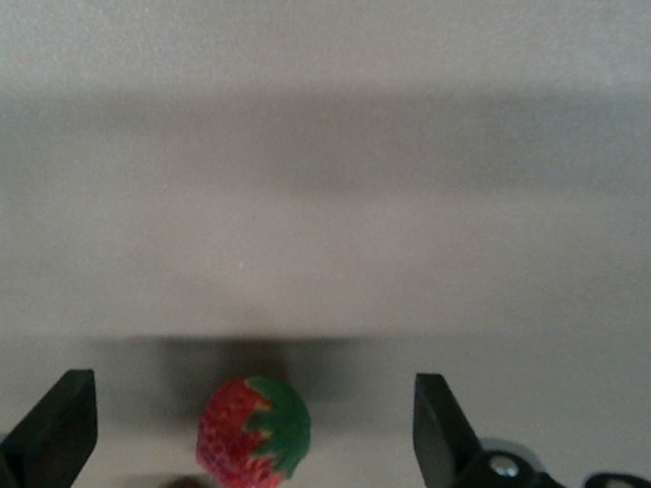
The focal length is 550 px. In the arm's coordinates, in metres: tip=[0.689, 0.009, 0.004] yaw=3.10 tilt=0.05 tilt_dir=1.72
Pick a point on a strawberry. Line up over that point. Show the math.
Strawberry: pixel (254, 427)
Going straight down, the gripper lands at: (260, 384)
Offset right in the image ≈ -0.002 m
Offset up in the image ≈ -0.007 m
Image right, in the arm's axes = (cos(yaw), sin(yaw)) = (cos(3.10), sin(3.10)) = (-0.999, 0.042)
Image up, in the arm's axes = (-sin(yaw), cos(yaw)) = (-0.042, -0.999)
Move = offset right * image right + offset up * image up = -0.002 * (-0.999, 0.042) + (-0.007) * (-0.042, -0.999) = (0.002, 0.007) m
Goal = tip + move = (0.689, 0.009) + (0.002, 0.007) = (0.691, 0.016) m
Length of the move = sqrt(0.002^2 + 0.007^2) = 0.007 m
Lined up already (within 0.02 m)? 0.007 < 0.02, so yes
